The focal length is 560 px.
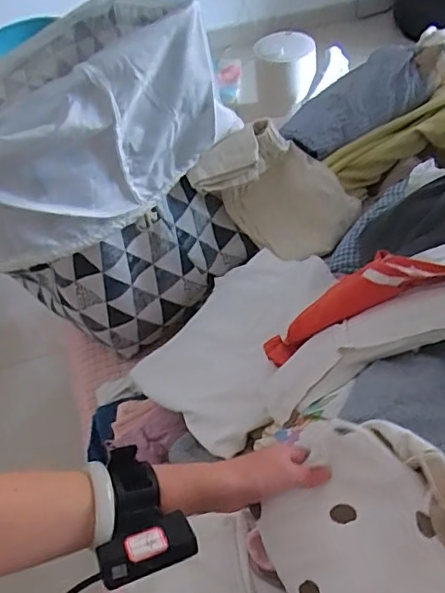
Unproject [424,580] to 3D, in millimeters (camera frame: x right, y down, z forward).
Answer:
(164, 231, 427)

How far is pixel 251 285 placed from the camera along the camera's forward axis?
840mm

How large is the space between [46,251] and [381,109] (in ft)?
2.03

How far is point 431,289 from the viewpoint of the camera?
1.992 feet

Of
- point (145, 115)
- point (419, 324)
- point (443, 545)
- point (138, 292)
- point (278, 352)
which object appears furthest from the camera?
point (138, 292)

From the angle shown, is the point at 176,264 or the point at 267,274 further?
the point at 176,264

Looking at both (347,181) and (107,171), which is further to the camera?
(347,181)

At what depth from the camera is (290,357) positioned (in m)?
0.69

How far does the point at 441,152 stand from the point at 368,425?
23.55 inches

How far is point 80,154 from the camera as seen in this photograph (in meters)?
0.76

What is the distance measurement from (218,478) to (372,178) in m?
0.67

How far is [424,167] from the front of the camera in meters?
0.81

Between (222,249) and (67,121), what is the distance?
0.37m

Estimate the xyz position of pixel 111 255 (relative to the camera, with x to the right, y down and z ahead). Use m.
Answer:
(-0.166, -0.060, 0.871)

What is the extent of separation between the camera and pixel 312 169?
0.96 m

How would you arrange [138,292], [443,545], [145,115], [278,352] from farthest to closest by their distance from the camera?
[138,292]
[145,115]
[278,352]
[443,545]

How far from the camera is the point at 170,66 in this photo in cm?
80.2

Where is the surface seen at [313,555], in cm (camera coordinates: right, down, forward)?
(8.1, 23.1, 47.8)

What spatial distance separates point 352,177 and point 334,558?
675 mm

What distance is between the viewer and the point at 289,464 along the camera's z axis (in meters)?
0.51

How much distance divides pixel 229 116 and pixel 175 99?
138 millimetres

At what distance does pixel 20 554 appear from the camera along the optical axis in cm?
39.6
